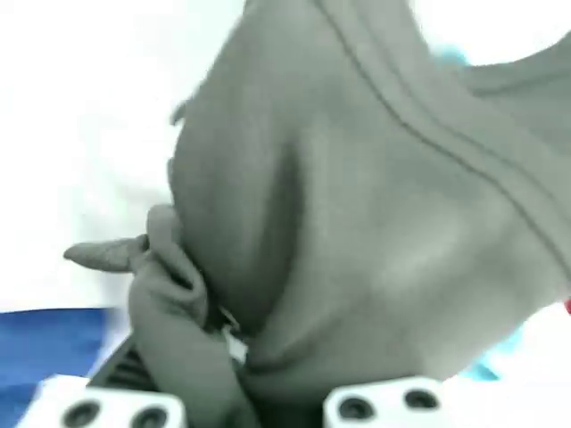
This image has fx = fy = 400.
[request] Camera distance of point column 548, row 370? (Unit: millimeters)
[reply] I'd say 249 millimeters.
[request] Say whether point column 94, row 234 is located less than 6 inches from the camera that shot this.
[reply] no
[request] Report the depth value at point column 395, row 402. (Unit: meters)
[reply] I'd say 0.07 meters.
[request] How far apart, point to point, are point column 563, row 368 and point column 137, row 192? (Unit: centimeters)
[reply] Approximately 28 centimeters.
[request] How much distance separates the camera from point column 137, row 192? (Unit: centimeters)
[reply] I'd say 23 centimeters.
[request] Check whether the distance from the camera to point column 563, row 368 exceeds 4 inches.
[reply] yes
